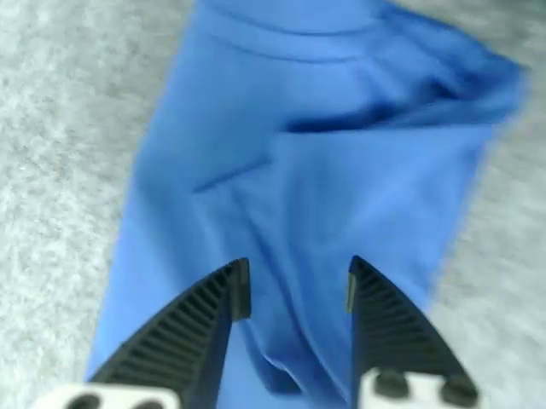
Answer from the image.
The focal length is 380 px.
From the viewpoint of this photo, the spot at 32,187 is 17.2 centimetres away.
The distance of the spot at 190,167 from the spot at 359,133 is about 6.6 centimetres.
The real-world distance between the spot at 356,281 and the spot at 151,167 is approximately 9.6 centimetres.
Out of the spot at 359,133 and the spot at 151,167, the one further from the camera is the spot at 151,167.
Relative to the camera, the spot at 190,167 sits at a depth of 15.1 centimetres.
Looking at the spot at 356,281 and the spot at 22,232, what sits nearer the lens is the spot at 356,281.
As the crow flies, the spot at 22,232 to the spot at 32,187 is 2.2 centimetres.
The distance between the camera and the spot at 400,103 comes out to 13.7 centimetres.
